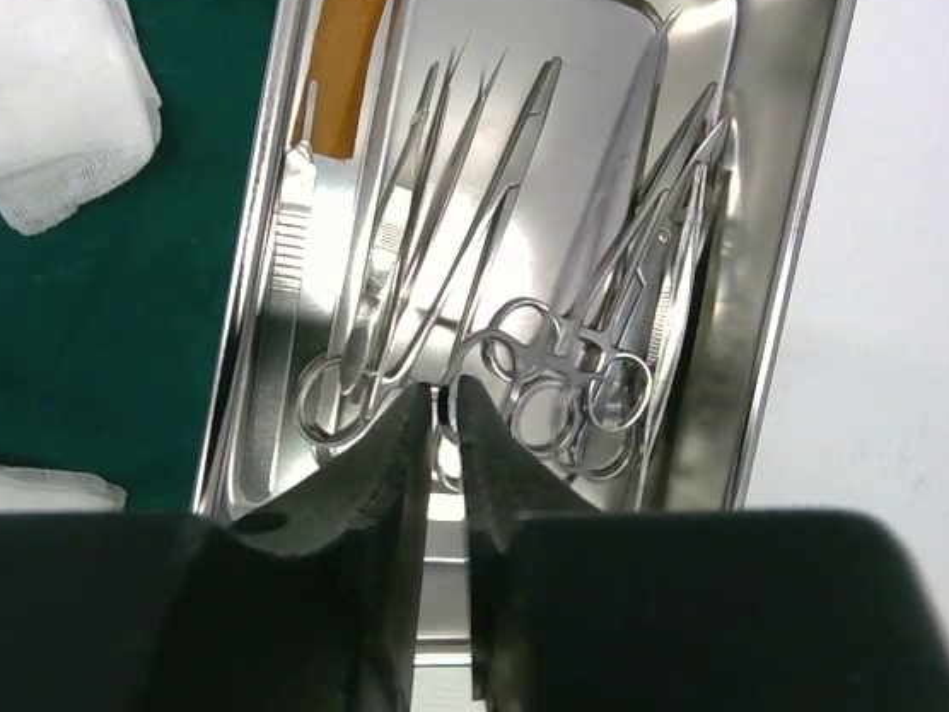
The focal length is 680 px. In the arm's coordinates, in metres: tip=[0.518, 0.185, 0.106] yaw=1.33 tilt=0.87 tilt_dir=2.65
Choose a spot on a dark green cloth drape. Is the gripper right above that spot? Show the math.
Dark green cloth drape: pixel (67, 340)
Where the gripper would land: (393, 361)
Error right in the picture ≈ -0.092 m
Error up in the picture ≈ 0.009 m
Picture right, in the arm's axes = (cos(yaw), sin(yaw)) = (cos(1.33), sin(1.33)) = (0.238, 0.971)
Picture up, in the arm's axes = (-sin(yaw), cos(yaw)) = (-0.971, 0.238)
Move = error right × picture right + error up × picture up = -0.092 × (0.238, 0.971) + 0.009 × (-0.971, 0.238) = (-0.031, -0.087) m
Goal = tip + move = (0.518, 0.185) + (-0.031, -0.087) = (0.487, 0.098) m
Distance to move = √((-0.031)² + (-0.087)²) = 0.092 m
Lined up (within 0.02 m)? 0.092 ≥ 0.02, so no
